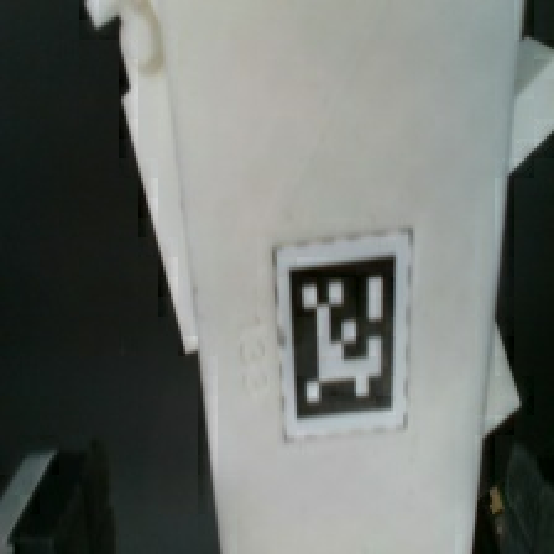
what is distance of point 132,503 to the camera 31.6 cm from the camera.
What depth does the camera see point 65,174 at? Roughly 24.7 cm.
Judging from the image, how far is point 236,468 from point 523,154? About 19.6 cm apart.
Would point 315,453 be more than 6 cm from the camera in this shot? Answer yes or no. yes
